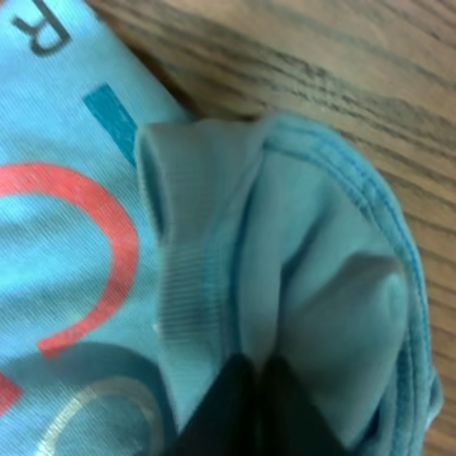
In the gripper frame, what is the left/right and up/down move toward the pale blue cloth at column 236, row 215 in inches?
left: 0.2 inches, then up: 1.2 inches

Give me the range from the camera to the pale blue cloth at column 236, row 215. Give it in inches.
4.1 inches

